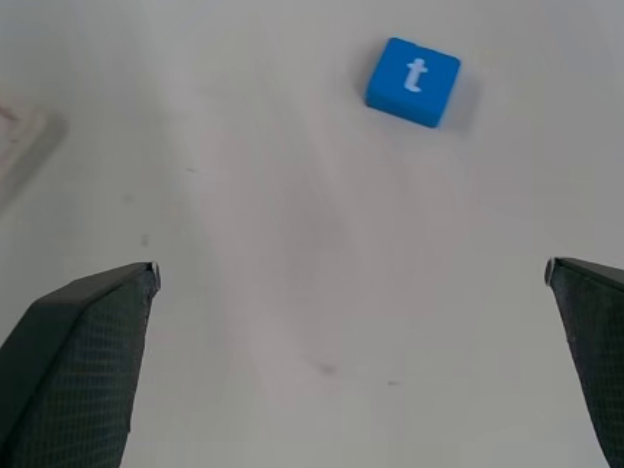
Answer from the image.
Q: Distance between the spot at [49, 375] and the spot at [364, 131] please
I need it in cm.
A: Close to 17.7 centimetres.
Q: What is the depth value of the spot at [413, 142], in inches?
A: About 8.7 inches.
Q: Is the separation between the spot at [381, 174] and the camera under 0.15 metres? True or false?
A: False.
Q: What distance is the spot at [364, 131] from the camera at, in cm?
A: About 22.5 centimetres.
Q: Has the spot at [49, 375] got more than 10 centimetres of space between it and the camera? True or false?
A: False.
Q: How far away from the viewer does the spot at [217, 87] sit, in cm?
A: Approximately 23.6 centimetres.
